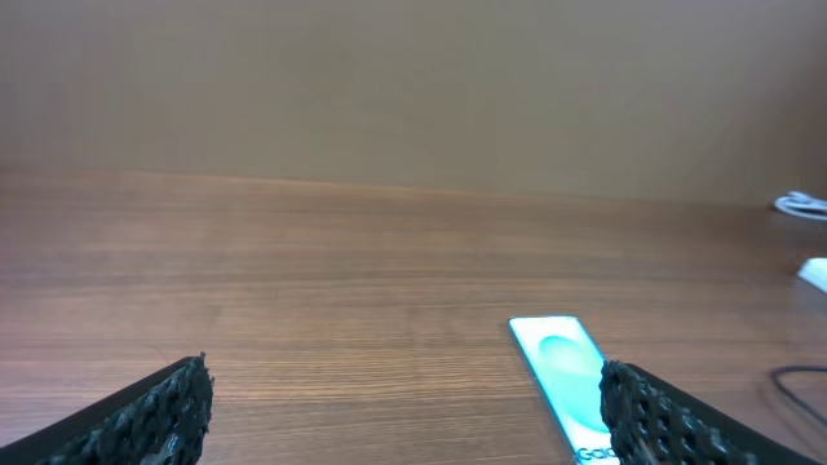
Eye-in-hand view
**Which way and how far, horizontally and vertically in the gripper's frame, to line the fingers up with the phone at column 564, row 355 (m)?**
Move the gripper 0.126 meters right and 0.175 meters down.

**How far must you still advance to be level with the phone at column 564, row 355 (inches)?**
Roughly 7.9 inches.

